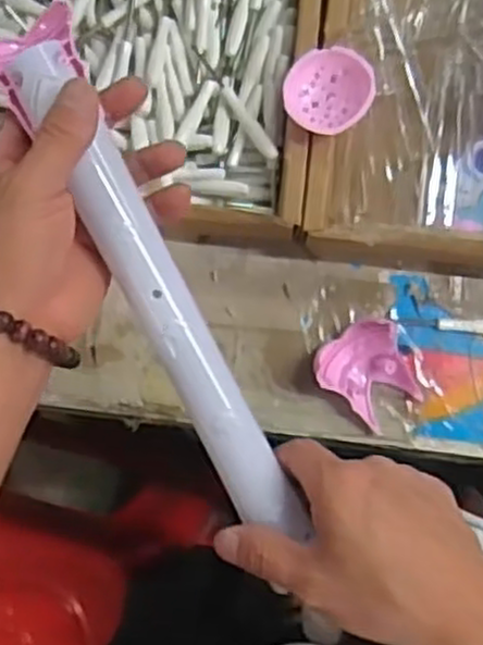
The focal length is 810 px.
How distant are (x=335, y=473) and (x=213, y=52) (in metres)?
0.268

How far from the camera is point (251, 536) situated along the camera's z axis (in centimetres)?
38.9

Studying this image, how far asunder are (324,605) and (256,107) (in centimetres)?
28.2

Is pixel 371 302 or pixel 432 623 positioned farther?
pixel 371 302

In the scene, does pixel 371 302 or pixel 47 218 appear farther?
pixel 371 302

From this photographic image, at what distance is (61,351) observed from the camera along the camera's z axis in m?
0.364

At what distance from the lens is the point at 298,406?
50.8 centimetres

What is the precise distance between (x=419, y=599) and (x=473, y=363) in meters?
0.200

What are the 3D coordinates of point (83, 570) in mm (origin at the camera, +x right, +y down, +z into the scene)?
(-152, 237, 791)

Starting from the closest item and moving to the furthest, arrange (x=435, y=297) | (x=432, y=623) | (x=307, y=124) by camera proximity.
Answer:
(x=432, y=623), (x=307, y=124), (x=435, y=297)

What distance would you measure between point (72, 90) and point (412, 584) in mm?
258

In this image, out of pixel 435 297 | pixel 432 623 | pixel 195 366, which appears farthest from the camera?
pixel 435 297

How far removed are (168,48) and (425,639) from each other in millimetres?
350

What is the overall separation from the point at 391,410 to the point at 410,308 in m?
0.065

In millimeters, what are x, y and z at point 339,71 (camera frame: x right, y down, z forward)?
(55, -142, 451)

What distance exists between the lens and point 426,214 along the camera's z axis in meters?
0.482

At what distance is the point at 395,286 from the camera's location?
0.510m

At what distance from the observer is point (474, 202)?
1.571 feet

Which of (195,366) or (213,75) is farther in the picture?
(213,75)

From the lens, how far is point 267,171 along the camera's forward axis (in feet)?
1.586

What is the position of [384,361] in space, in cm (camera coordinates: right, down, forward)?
(8.7, 2.4, 49.5)

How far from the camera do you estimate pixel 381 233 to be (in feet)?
1.520

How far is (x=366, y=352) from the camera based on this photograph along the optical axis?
50.5cm
